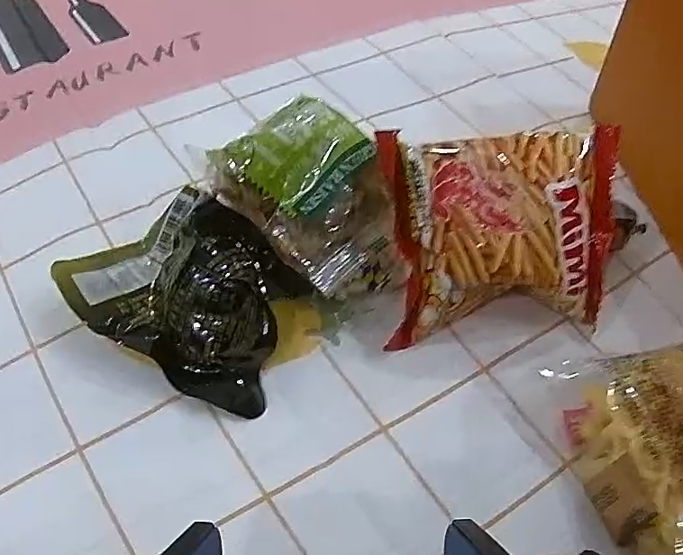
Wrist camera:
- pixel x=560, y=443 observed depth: 23 centimetres
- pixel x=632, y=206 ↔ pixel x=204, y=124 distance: 22 centimetres
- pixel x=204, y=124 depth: 33 centimetres
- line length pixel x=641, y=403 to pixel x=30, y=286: 24 centimetres
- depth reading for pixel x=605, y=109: 34 centimetres
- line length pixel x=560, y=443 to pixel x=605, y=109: 20 centimetres
